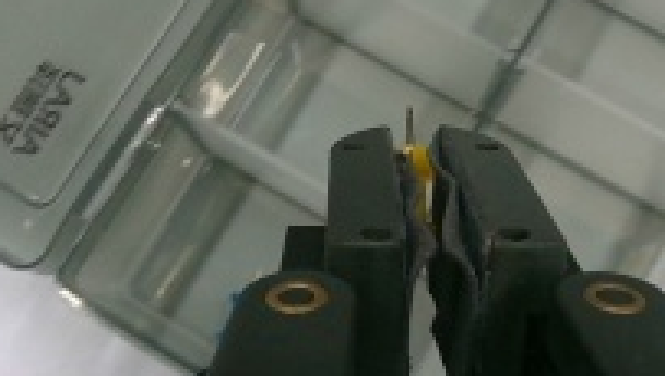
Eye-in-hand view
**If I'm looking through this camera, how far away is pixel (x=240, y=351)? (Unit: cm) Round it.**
The depth is 7 centimetres.

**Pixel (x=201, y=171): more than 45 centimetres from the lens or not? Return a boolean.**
false

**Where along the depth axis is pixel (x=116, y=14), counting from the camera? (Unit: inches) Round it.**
It's about 8 inches away.

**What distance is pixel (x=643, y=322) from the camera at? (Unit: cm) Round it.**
The camera is 7 centimetres from pixel (x=643, y=322).

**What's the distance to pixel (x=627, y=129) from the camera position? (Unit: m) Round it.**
That's 0.16 metres.

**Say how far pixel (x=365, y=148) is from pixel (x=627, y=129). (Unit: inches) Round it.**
Best guess: 3 inches.

